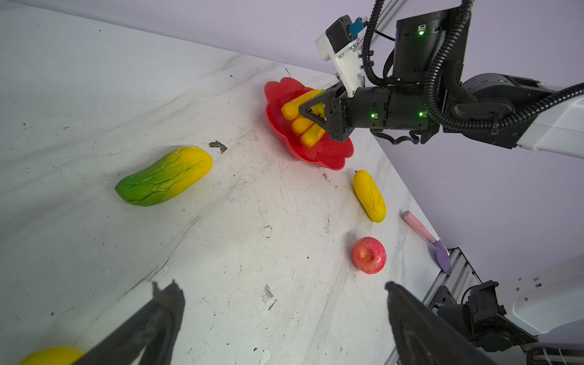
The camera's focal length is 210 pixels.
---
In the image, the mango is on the left.
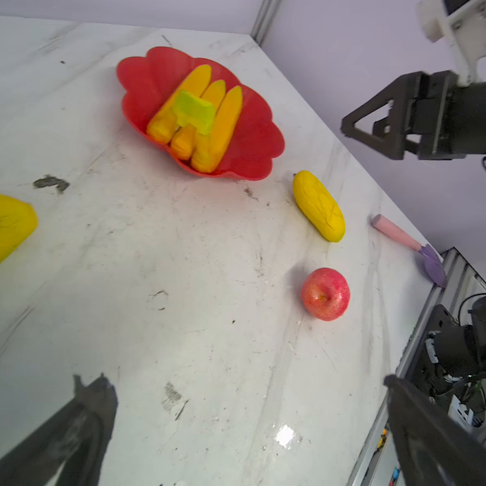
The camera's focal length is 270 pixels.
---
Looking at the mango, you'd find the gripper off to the left in this shot.
